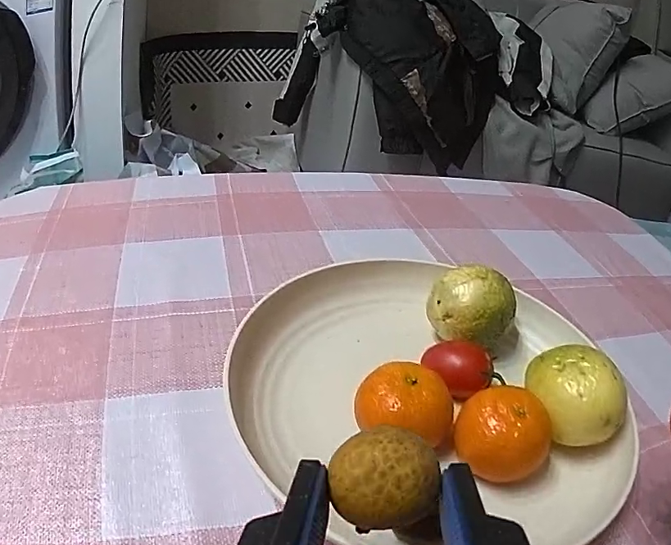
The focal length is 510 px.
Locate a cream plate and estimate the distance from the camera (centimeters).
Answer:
(307, 365), 24.5 centimeters

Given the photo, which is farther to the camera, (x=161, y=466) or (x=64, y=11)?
(x=64, y=11)

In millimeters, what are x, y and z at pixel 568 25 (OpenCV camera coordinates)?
(750, -864, 1428)

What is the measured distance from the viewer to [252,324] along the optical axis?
9.35 inches

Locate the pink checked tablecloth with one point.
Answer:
(68,406)

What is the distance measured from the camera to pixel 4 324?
0.822 ft

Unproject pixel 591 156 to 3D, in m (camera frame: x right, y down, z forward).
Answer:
(0.734, -0.362, 1.322)

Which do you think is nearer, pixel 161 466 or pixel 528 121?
pixel 161 466

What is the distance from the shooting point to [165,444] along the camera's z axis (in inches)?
7.93

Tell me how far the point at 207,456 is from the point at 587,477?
17.3cm

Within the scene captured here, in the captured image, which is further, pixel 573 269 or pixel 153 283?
pixel 573 269

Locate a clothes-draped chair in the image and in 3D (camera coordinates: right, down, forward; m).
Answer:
(420, 61), at (0.166, -0.442, 0.977)

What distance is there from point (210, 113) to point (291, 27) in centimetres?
42.3

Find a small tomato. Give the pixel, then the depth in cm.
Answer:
(456,365), 22.7 cm

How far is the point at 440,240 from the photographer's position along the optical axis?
395 millimetres

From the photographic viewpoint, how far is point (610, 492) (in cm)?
17.8

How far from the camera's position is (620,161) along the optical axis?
1.366 m

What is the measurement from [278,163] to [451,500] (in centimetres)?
170.2

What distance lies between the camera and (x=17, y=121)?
3.287 feet

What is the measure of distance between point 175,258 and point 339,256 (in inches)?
4.40

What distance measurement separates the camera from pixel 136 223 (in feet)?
1.185

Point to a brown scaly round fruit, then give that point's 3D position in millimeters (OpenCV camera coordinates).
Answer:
(385, 483), at (10, 45, 102)
